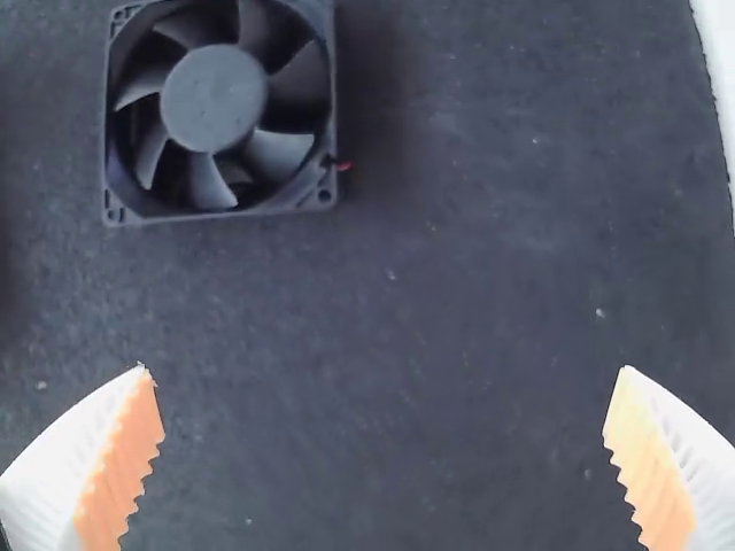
Measure point <383, 212> to point <701, 215>, straight line.
A) 147 mm B) 95 mm
A)
I need to know which is nearer the camera, point <713, 464> or point <383, 212>.
A) point <713, 464> B) point <383, 212>
A)
What's the depth to point <593, 405>?
A) 266 mm B) 94 mm C) 449 mm D) 158 mm
A)
Compute the depth of point <397, 481> in camera coordinates.
A) 272 mm B) 386 mm
A)
How far away does point <519, 92> sit from the point where this was shot?
A) 250 mm B) 471 mm
A)
what depth is point <341, 251> at
A) 163 mm B) 259 mm C) 413 mm D) 102 mm
B)
Point <701, 215>: more than 100 mm from the lens or not?
A) No B) Yes
B)
Let me check the distance from point <341, 251> to point <713, 464>.
A) 116 mm B) 187 mm C) 72 mm
B)
